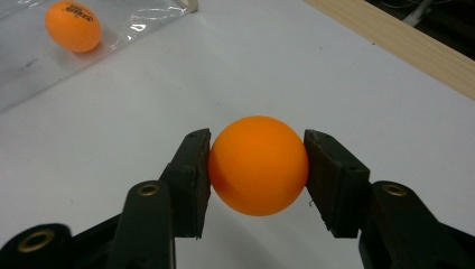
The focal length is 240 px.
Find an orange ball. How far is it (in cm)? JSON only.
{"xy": [258, 160], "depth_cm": 7.2}
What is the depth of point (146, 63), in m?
0.22
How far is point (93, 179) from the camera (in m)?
0.17
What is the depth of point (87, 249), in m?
0.06
